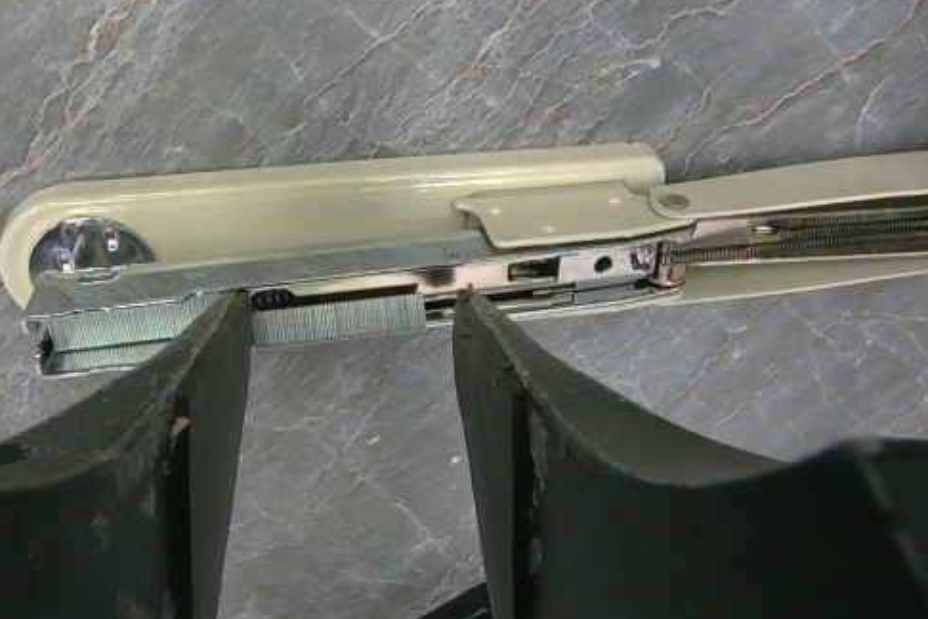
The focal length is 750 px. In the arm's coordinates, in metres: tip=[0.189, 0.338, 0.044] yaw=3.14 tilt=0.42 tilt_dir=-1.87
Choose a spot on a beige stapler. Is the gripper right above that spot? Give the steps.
Beige stapler: pixel (361, 247)
Where the gripper would land: (348, 303)
Error right in the picture ≈ 0.004 m
Error up in the picture ≈ 0.007 m
Picture right, in the arm's axes = (cos(yaw), sin(yaw)) = (cos(3.14), sin(3.14)) = (-1.000, 0.002)
Picture up, in the arm's axes = (-sin(yaw), cos(yaw)) = (-0.002, -1.000)
Move = error right * picture right + error up * picture up = 0.004 * (-1.000, 0.002) + 0.007 * (-0.002, -1.000) = (-0.004, -0.007) m
New position = tip + move = (0.189, 0.338) + (-0.004, -0.007) = (0.185, 0.331) m
Distance to move = sqrt((-0.004)^2 + (-0.007)^2) = 0.008 m
Lined up (within 0.02 m)? 0.008 < 0.02, so yes
